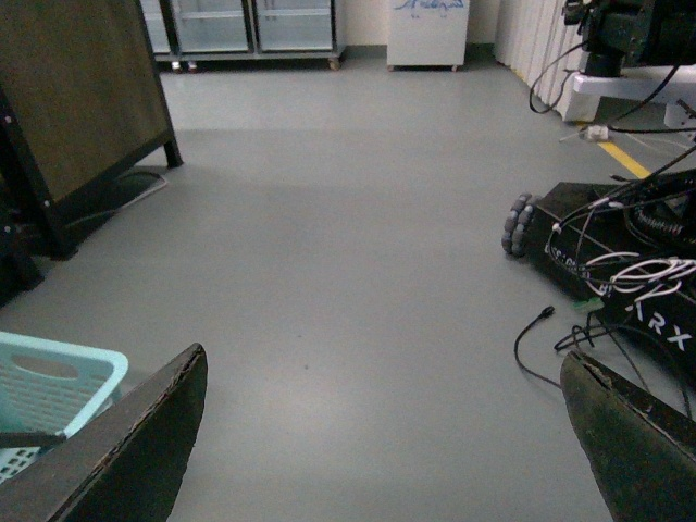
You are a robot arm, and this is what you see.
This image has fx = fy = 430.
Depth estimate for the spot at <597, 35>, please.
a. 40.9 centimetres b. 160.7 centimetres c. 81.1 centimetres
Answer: c
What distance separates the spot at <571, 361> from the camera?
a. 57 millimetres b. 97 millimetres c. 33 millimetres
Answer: b
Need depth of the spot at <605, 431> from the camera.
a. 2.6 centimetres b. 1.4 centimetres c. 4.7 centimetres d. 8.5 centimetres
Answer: d
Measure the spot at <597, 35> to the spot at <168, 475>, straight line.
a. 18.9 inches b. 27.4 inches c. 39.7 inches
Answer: c
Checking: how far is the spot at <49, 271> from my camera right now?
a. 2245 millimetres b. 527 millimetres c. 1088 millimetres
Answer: c
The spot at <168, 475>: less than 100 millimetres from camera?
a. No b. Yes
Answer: b
